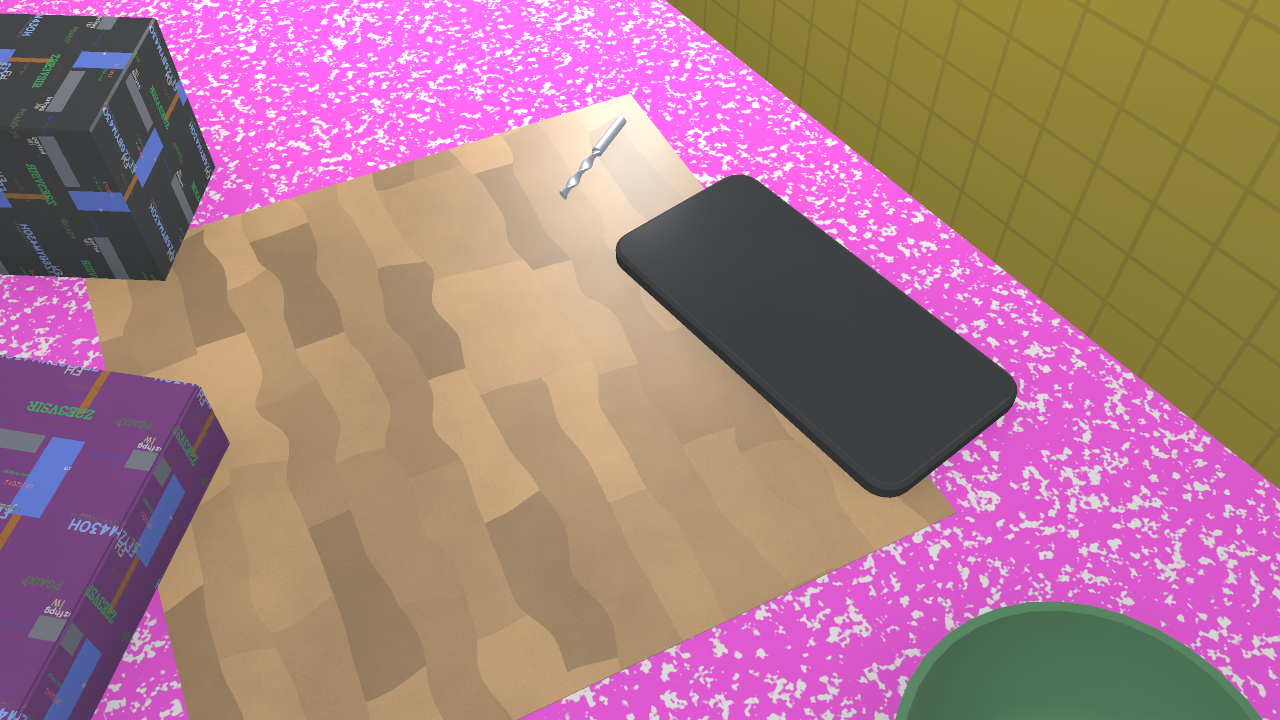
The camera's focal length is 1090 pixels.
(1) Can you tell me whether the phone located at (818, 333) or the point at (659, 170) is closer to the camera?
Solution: The phone located at (818, 333).
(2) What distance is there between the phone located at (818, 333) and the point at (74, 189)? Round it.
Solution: 28 cm.
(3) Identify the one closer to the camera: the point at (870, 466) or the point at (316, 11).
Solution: The point at (870, 466).
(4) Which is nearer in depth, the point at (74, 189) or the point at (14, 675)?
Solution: The point at (14, 675).
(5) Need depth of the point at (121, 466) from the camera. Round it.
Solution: 35 cm.
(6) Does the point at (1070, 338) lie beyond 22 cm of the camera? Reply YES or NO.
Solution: YES.
